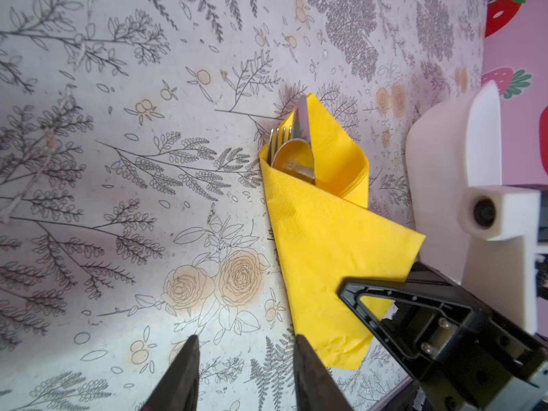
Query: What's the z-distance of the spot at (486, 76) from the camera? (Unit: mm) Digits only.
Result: 617
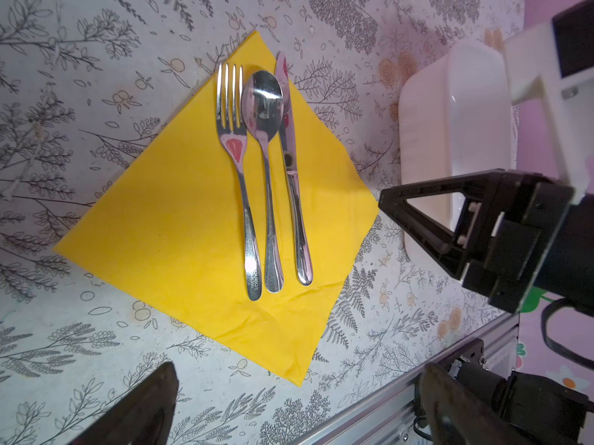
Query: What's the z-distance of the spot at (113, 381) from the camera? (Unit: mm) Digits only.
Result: 159
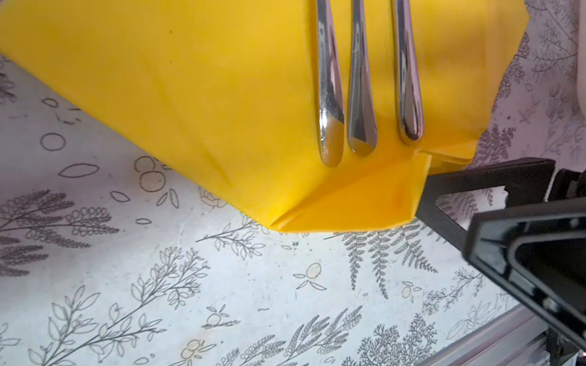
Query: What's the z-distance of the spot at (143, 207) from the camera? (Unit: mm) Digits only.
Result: 148
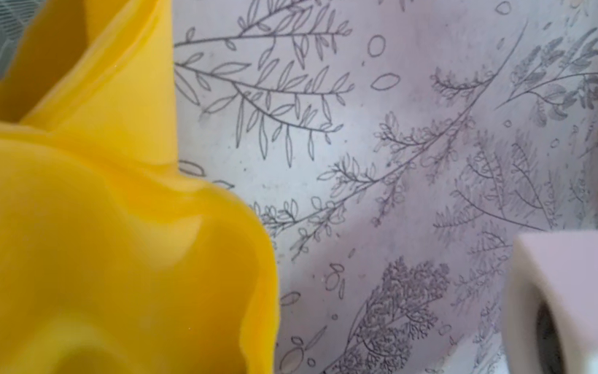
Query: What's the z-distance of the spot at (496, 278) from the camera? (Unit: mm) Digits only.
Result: 234
